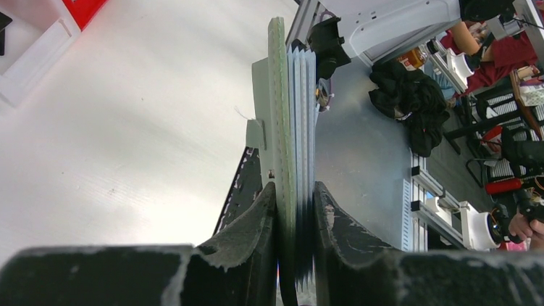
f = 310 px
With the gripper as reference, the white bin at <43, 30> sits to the left.
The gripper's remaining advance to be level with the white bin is 27.0 cm.
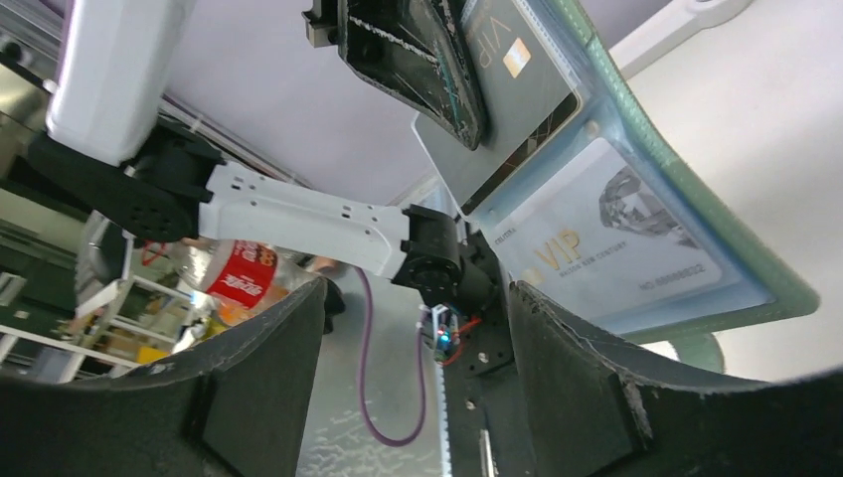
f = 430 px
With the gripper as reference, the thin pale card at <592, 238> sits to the right.
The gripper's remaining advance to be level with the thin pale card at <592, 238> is 1.2 cm.
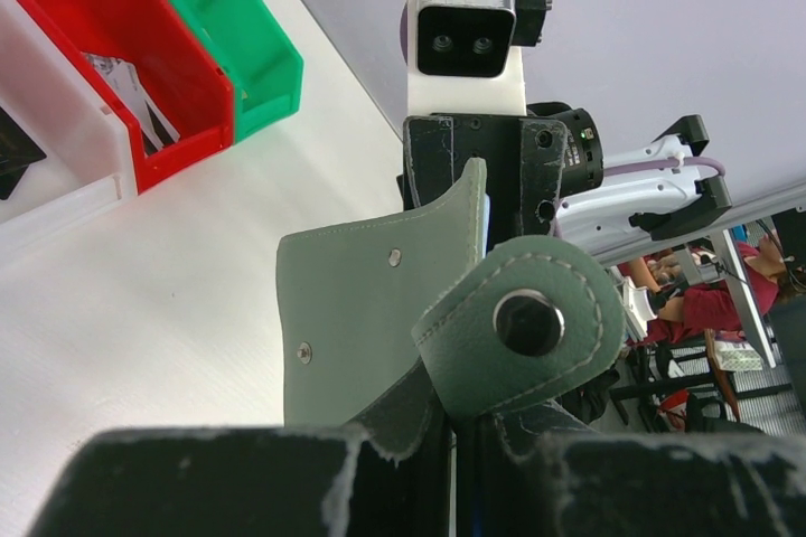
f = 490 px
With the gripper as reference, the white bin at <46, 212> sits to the left.
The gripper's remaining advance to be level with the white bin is 16.4 cm.
